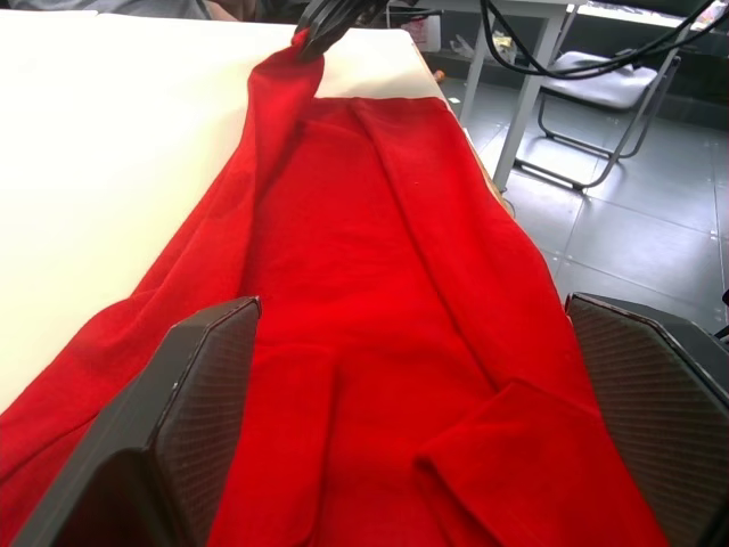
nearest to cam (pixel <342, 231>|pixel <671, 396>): pixel <671, 396>
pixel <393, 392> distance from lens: 17.2 centimeters
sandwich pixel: no sandwich visible
